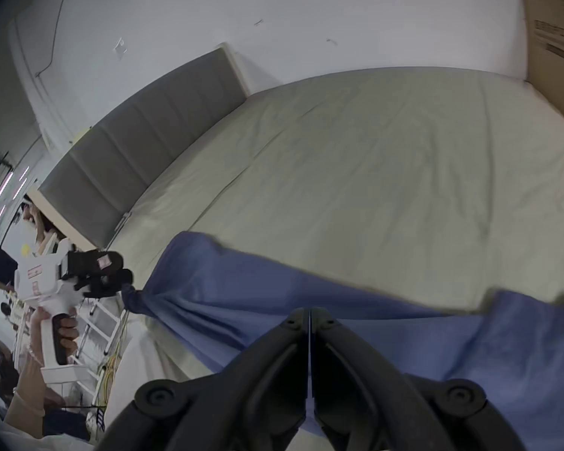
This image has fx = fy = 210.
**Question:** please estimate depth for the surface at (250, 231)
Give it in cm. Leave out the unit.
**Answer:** 34.0

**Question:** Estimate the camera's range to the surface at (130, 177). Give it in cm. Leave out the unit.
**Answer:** 70.0

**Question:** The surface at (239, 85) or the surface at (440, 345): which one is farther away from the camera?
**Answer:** surface at (239, 85)

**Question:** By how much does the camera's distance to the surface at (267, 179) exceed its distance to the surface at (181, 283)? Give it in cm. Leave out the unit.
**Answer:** 9.1

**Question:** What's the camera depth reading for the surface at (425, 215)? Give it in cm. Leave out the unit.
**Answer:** 22.9

